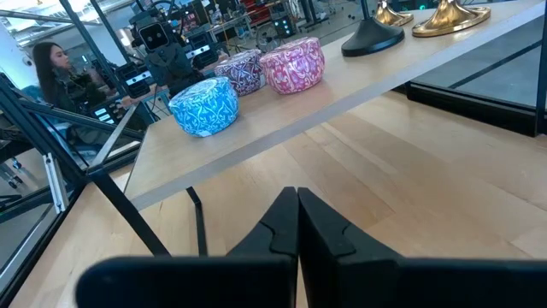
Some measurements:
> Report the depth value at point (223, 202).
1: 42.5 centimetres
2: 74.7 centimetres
1
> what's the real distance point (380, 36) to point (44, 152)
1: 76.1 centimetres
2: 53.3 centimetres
1
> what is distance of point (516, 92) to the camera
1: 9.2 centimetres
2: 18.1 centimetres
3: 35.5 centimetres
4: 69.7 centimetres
3
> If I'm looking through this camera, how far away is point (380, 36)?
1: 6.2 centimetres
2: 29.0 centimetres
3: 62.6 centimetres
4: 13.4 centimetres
2
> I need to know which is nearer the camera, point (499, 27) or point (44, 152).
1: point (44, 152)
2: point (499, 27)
2
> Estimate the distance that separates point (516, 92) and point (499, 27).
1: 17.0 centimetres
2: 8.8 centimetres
1
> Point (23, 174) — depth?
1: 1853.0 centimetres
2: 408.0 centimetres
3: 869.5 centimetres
2
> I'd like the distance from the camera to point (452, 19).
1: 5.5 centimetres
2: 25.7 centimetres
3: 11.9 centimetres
2
